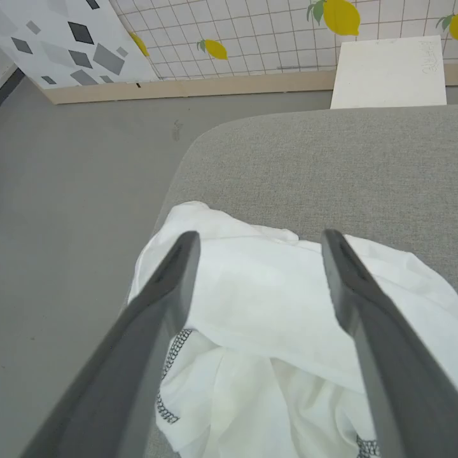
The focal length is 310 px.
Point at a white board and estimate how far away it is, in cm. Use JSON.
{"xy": [390, 75], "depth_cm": 67.5}
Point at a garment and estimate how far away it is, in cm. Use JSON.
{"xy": [263, 398], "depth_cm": 18.4}
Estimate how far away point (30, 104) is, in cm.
138.0
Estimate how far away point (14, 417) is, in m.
0.684
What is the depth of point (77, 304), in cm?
79.2
